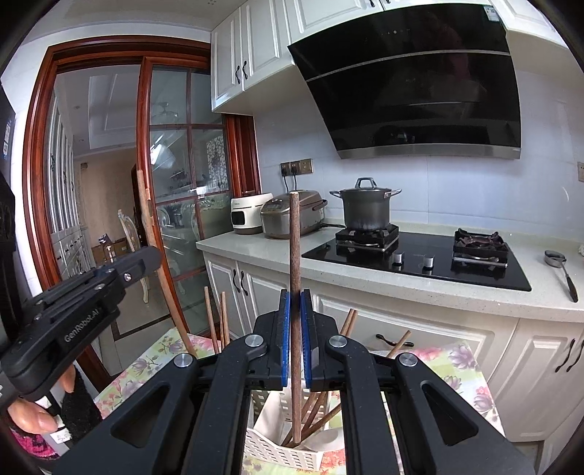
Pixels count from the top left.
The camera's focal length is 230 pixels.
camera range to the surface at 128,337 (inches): 61.2
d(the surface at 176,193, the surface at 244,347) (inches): 58.4
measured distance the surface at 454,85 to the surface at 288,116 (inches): 40.9
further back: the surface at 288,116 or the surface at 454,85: surface at 288,116
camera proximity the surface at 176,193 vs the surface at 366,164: surface at 366,164
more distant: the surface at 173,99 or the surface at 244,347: surface at 173,99
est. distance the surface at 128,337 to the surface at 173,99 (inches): 80.6
